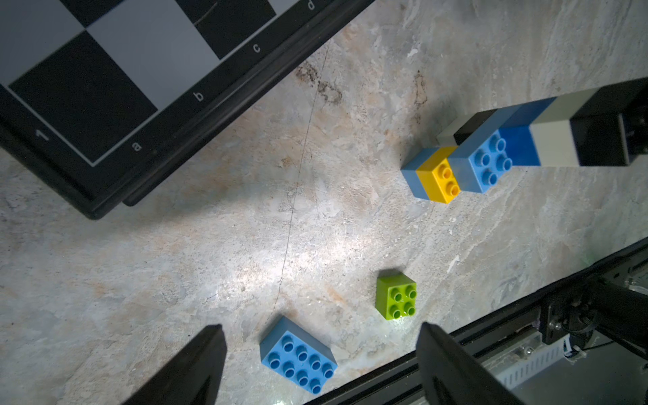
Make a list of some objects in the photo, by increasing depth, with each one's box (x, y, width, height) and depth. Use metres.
- chessboard: [0, 0, 331, 201]; 0.106 m
- blue toy brick: [499, 98, 56, 68]; 0.160 m
- blue toy brick: [448, 105, 72, 88]; 0.165 m
- yellow toy brick: [416, 146, 45, 58]; 0.179 m
- blue toy brick: [260, 317, 78, 77]; 0.180 m
- blue toy brick: [401, 148, 38, 51]; 0.201 m
- green toy brick: [375, 273, 42, 47]; 0.209 m

